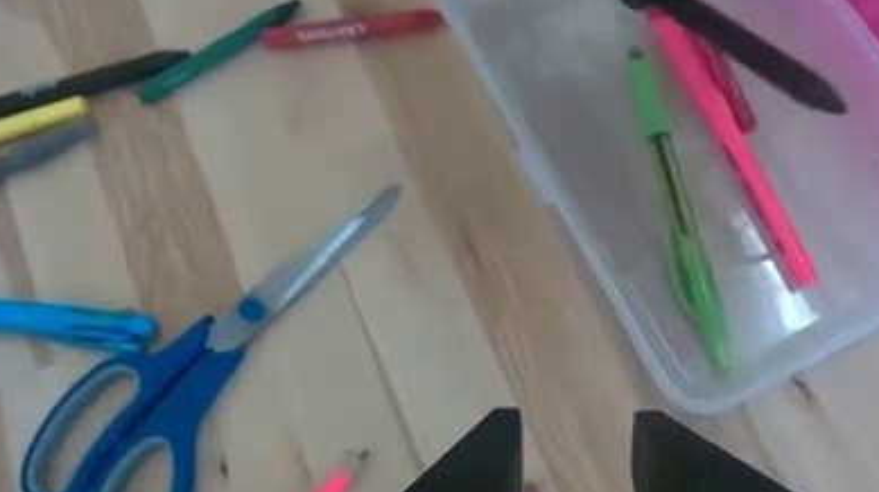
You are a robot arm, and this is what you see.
Getting the TCP in line with the dark green pen at pixel 211,48 takes 0.149 meters left and 0.052 meters up.
To line the gripper up with the red crayon at pixel 324,32 in its own frame, it must move 0.059 meters up.
The off-center distance of the red crayon at pixel 324,32 from the gripper centerline is 0.095 meters left.
The forward offset of the dark green pen at pixel 211,48 from the gripper's fingertips along the gripper's axis is 0.265 meters.
